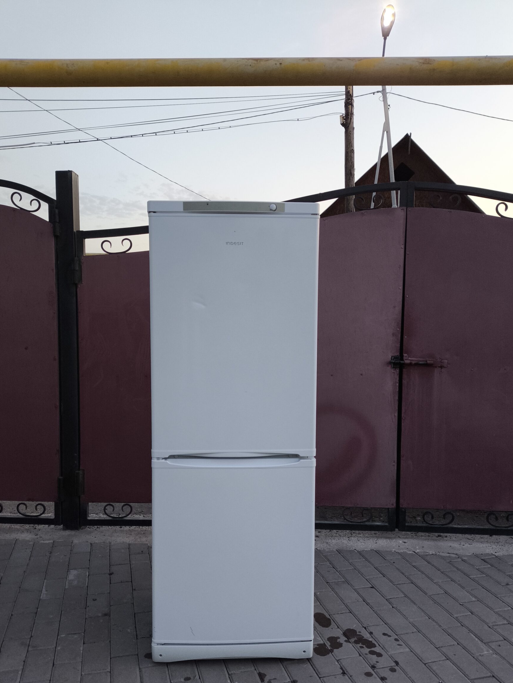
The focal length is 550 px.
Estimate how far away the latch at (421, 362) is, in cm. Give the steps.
Endpoints: (389, 361), (447, 361)
Actual span: about 34.5 cm
Span in pixels = 447 - 389 = 58 px
Distance from the camera = focal length * actual span / span in pixels = 550 * 34.5 / 58 = 327.2 cm
